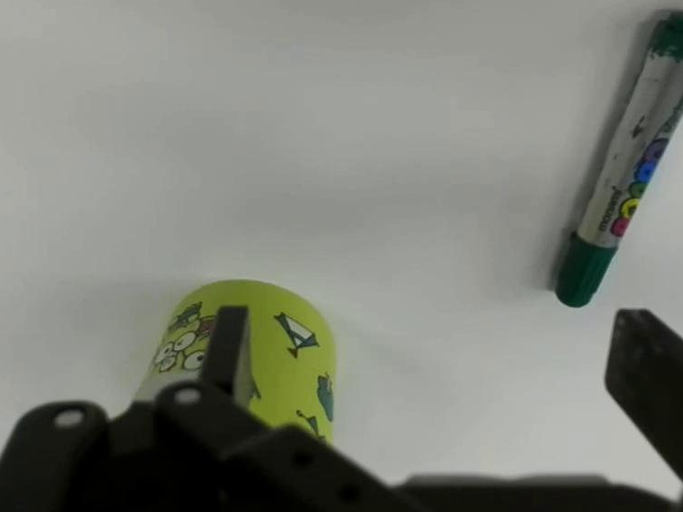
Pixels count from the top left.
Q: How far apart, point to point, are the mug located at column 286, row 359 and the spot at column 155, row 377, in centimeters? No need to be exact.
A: A straight line from the mug located at column 286, row 359 to the spot at column 155, row 377 would be 5 cm long.
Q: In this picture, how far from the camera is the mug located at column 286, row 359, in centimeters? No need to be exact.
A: In camera coordinates, the mug located at column 286, row 359 has a depth of 27 cm.
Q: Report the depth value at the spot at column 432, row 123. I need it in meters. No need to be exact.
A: From the viewpoint of this photo, the spot at column 432, row 123 is 0.25 m away.
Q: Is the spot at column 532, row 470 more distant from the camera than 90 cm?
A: No.
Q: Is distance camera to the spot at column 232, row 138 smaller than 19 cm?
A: No.
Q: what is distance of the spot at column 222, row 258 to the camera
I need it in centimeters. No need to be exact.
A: The depth of the spot at column 222, row 258 is 29 cm.
